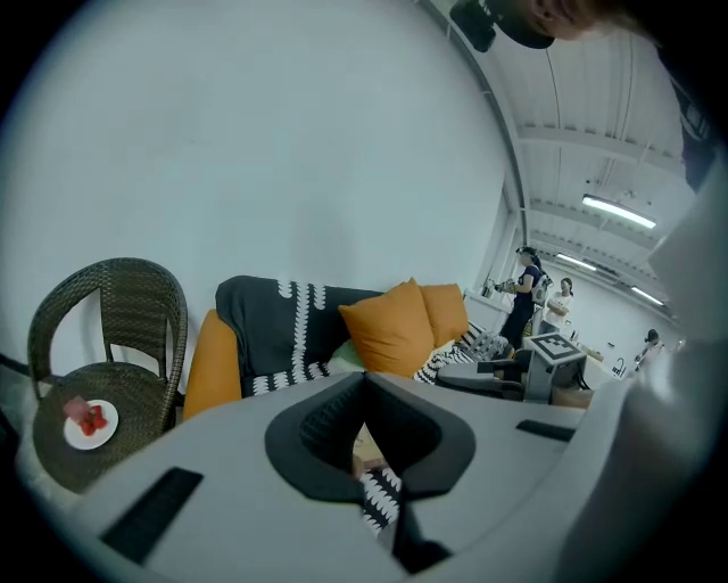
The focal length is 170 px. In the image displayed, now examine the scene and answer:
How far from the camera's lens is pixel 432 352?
974 mm

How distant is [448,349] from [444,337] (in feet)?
0.465

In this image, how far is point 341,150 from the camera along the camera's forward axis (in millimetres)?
562

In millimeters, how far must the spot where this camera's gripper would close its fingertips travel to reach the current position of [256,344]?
543

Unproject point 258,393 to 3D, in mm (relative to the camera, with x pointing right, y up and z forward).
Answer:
(-326, -326, 432)

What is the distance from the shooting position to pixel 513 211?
9.689 feet

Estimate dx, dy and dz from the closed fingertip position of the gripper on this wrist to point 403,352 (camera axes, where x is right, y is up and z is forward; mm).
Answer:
(136, -193, 513)

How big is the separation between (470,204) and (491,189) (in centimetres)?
68.6

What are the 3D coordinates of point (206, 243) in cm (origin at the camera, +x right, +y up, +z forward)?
(-49.3, 13.8, 41.7)

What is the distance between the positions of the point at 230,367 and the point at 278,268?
36.9 cm

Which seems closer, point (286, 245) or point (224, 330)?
point (224, 330)

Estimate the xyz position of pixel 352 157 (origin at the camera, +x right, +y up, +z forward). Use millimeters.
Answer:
(-52, 519, 596)

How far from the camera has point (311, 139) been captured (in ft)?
1.588

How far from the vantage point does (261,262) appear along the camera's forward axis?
0.544m

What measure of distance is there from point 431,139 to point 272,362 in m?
1.361

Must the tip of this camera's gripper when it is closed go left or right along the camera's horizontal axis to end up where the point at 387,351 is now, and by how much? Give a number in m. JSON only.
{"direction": "right", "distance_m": 0.072}

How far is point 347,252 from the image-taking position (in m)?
0.739

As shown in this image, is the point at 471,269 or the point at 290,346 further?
the point at 471,269

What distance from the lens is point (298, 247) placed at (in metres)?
0.608

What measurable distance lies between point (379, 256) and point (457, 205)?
0.848 m

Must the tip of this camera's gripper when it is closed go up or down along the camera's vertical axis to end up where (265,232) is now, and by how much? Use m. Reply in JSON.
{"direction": "up", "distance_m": 0.238}

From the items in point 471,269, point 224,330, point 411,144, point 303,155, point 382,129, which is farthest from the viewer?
point 471,269

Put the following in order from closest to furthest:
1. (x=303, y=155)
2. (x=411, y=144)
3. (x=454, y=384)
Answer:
(x=454, y=384), (x=303, y=155), (x=411, y=144)

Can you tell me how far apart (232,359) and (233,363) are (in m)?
0.014

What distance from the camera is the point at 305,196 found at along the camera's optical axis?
557mm

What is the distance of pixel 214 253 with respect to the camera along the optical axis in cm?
44.2

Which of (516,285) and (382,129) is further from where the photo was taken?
(516,285)
